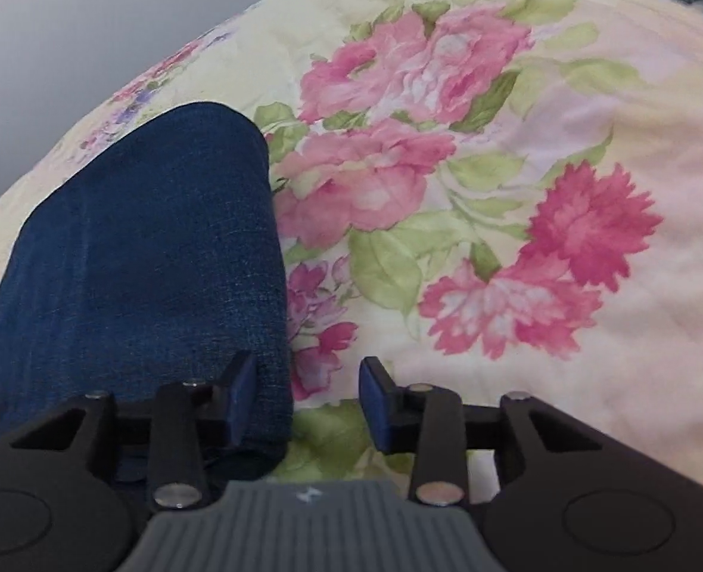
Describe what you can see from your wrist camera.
A folded piece of dark blue fabric that looks like denim lies on the left, on a pale sheet printed with pink flowers and green leaves. My dark gripper reaches in from the bottom of the view, and a plain grey area shows in the upper left corner.
Compare pixel (257, 67) with pixel (665, 405): which one is closer to the camera?
Pixel (665, 405).
I'd like to know which is nearer the camera: pixel (139, 218) or pixel (519, 295).
Pixel (519, 295).
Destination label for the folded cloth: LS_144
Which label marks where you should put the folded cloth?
The folded cloth should go to the place labelled LS_144.
Which is the more distant of pixel (621, 116) and pixel (539, 72)?
Pixel (539, 72).
Is the bedspread at (584, 146) more than 80 mm from where the picture was taken?
Yes.
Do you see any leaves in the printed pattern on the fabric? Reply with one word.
Yes
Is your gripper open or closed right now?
My gripper is open, with a gap between its two fingers.
